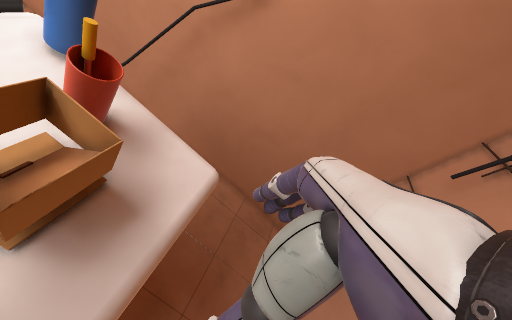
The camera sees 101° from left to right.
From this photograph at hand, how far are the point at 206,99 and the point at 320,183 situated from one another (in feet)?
4.53

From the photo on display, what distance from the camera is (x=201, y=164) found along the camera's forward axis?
1.835 ft

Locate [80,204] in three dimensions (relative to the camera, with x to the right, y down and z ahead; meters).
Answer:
(-0.294, 0.074, 0.357)

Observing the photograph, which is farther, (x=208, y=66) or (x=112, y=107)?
(x=208, y=66)

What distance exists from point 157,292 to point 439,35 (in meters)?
1.70

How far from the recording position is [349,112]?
1128mm

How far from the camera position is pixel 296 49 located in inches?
41.25

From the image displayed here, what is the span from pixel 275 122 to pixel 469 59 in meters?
0.88

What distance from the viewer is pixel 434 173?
1104 millimetres

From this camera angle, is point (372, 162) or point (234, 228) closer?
point (372, 162)

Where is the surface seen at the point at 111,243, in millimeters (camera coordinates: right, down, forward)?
(-241, 139, 356)

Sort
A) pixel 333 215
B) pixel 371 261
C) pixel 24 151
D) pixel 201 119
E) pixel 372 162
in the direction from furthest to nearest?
pixel 201 119
pixel 372 162
pixel 24 151
pixel 333 215
pixel 371 261

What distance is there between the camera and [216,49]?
1177 mm

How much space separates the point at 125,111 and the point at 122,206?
0.23m

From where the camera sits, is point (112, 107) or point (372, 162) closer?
point (112, 107)

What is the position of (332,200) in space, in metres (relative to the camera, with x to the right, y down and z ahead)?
(0.030, 0.016, 0.085)

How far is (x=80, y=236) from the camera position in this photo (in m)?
0.34

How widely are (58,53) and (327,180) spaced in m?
0.65

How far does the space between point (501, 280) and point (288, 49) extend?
46.32 inches

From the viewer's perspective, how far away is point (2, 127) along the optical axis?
295 millimetres

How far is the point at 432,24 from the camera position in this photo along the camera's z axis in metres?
0.84

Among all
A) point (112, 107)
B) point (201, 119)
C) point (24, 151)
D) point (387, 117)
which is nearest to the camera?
point (24, 151)

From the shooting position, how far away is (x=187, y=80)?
4.406 feet
